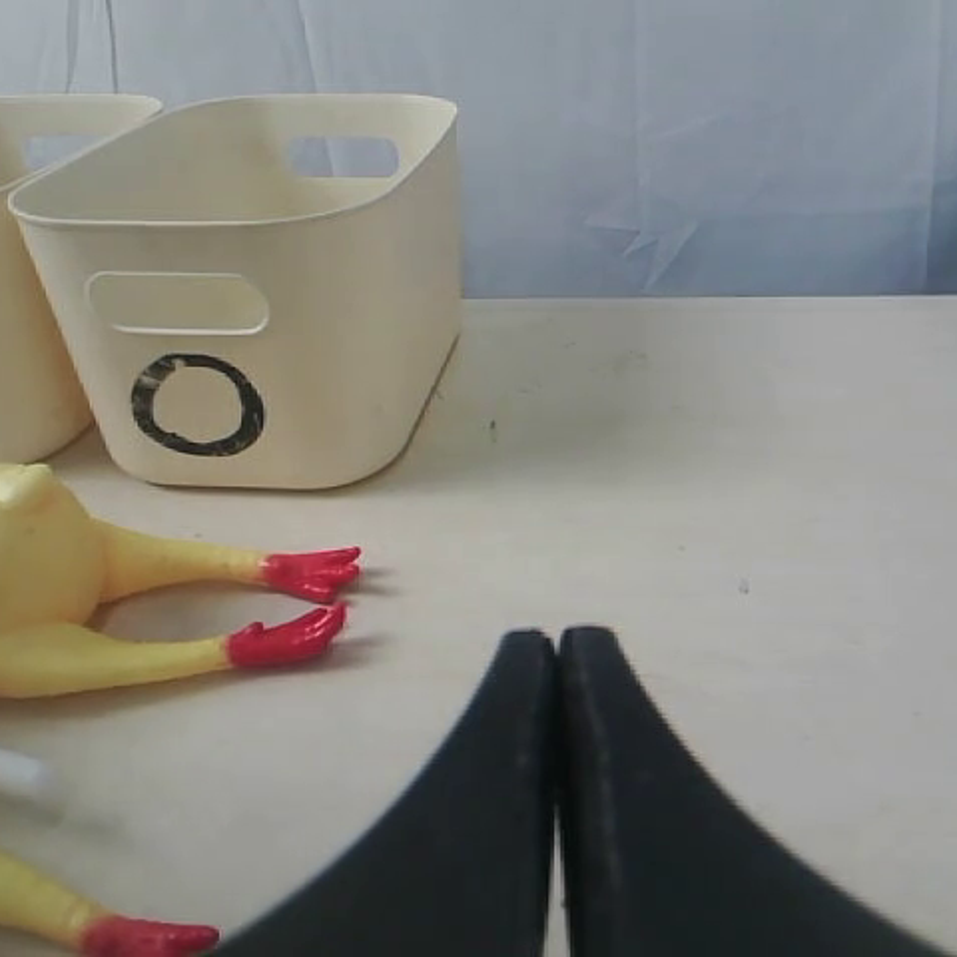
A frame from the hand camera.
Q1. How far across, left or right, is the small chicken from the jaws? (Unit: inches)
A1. Compared with the fingertips, the small chicken sits off to the side by 7.6 in left.

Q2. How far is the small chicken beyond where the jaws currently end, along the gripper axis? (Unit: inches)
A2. The small chicken lies ahead of the gripper tips, along the gripper axis, by 8.9 in.

